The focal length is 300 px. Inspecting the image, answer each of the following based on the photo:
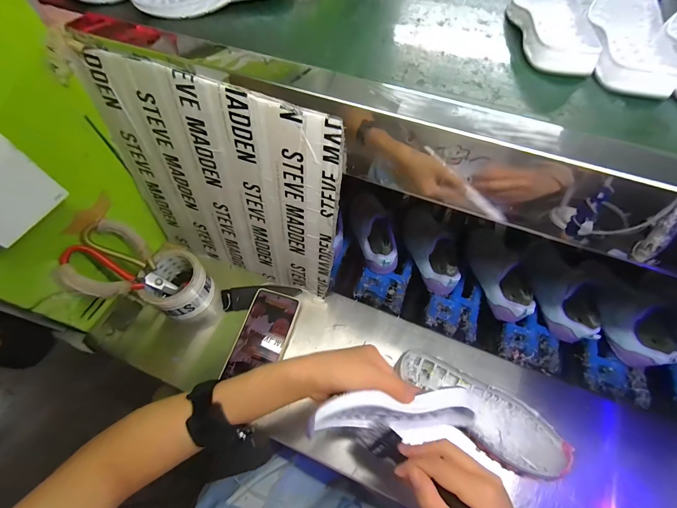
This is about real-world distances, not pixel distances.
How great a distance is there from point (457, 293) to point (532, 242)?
8.00 inches

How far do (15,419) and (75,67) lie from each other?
1.352m

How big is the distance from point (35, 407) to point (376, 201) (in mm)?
1427

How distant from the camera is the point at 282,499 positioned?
47.8 centimetres

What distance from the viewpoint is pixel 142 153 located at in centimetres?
42.3

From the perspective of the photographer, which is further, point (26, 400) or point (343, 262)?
point (26, 400)

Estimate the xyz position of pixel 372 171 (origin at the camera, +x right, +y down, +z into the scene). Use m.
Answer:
(0.101, -0.248, 0.896)

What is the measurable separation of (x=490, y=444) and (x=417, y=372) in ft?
0.411

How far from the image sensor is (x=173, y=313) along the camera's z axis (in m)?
0.482

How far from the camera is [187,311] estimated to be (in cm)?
49.4

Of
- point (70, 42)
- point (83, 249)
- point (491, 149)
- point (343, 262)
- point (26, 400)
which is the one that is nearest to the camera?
point (70, 42)

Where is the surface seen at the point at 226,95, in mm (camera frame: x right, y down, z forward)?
(-115, -162, 305)

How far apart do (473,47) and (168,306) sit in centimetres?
53.4

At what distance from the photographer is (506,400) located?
1.472 ft

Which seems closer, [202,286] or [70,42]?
[70,42]

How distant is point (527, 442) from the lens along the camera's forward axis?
16.44 inches

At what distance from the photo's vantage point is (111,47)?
32.8cm

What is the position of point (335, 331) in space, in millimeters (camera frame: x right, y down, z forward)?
(-6, 131, 507)

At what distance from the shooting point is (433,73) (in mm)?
312

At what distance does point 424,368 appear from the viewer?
0.464 metres

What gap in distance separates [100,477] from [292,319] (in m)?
0.287

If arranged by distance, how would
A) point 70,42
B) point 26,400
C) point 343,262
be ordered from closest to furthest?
point 70,42 < point 343,262 < point 26,400

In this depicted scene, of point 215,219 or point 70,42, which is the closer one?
point 70,42
